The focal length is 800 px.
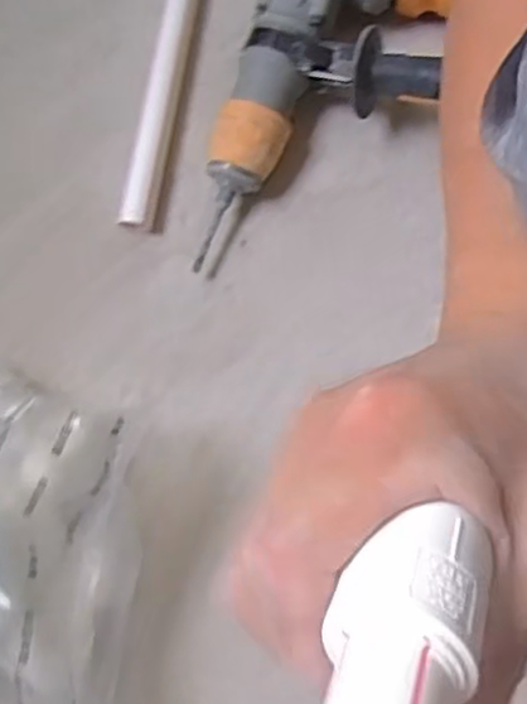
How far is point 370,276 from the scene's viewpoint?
60.5 cm

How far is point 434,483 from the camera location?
210 mm

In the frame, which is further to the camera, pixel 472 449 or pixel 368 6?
pixel 368 6

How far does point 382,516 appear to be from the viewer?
0.21 m

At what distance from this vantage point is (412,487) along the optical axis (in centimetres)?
20.9

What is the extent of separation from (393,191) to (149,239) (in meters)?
0.19

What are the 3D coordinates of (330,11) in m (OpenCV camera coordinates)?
(0.052, -0.259, 0.580)

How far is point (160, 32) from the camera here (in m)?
0.64

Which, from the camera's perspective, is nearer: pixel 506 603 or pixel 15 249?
pixel 506 603

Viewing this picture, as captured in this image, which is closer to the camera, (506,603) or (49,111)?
(506,603)

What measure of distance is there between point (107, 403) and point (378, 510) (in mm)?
413

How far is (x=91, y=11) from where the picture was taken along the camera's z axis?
2.166ft

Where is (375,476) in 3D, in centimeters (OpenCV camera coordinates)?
(2.8, 3.0, 20.7)

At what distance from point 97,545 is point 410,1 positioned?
458 millimetres

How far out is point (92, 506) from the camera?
0.49m

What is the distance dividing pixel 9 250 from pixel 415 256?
315 millimetres

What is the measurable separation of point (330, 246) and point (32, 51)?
0.995ft

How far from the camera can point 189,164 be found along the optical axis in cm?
62.2

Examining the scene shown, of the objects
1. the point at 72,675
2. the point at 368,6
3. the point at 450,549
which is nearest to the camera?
the point at 450,549

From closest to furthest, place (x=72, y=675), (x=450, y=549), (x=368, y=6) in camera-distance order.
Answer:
(x=450, y=549) < (x=72, y=675) < (x=368, y=6)

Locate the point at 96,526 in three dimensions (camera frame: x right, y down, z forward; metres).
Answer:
(-0.098, 0.100, 0.499)

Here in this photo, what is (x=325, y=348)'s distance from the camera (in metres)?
0.60

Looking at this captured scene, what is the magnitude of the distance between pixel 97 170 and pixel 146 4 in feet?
0.53
